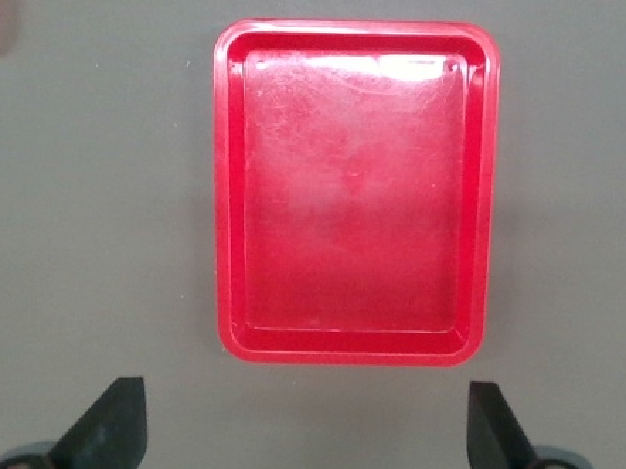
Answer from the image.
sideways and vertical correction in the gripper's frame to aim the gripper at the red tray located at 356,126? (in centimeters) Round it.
right 2, up 8
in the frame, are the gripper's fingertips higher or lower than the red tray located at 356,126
lower
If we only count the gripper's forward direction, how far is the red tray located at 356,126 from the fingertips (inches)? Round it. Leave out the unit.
15
